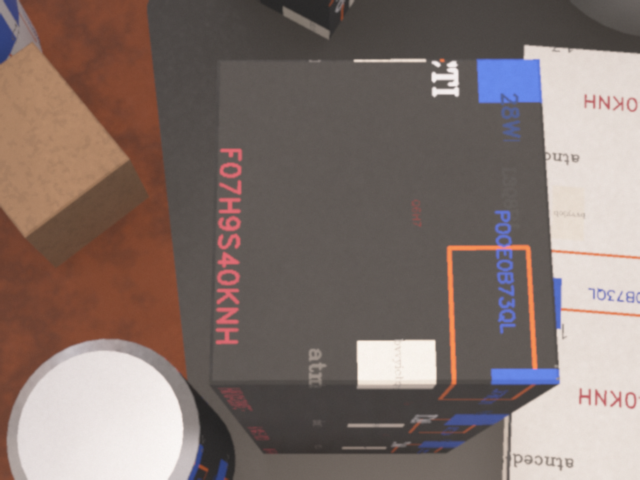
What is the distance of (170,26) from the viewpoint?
46.6 centimetres

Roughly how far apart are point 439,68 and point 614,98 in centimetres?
22.6

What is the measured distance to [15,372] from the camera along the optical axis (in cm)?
42.6

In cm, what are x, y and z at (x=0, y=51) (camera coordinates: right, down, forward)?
(-12.5, -7.4, 41.1)

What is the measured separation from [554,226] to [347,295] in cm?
22.1

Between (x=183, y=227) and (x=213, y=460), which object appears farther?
(x=183, y=227)

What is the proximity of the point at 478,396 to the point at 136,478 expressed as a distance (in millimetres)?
101

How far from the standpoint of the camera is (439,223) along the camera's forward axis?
0.224m

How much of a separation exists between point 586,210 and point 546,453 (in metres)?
0.099

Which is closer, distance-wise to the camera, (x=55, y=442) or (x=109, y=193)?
(x=55, y=442)

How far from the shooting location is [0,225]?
0.442 meters

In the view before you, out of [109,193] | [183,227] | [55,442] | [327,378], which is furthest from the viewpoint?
[183,227]

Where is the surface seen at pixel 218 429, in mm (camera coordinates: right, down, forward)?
(-34, 64, 353)

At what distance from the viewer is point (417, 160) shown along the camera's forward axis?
228 mm

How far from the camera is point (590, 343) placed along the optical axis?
0.409 meters

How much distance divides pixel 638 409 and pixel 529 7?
0.183 m

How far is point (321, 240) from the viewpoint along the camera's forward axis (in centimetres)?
22.3

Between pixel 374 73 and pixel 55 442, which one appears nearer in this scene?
pixel 374 73

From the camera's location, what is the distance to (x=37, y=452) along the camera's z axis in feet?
0.935

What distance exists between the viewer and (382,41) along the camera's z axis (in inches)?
18.25

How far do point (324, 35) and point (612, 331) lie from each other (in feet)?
0.577

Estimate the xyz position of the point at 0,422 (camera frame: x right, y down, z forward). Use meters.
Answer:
(-0.128, 0.073, 0.421)

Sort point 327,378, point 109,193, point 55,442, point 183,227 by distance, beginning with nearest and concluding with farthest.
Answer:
point 327,378 → point 55,442 → point 109,193 → point 183,227
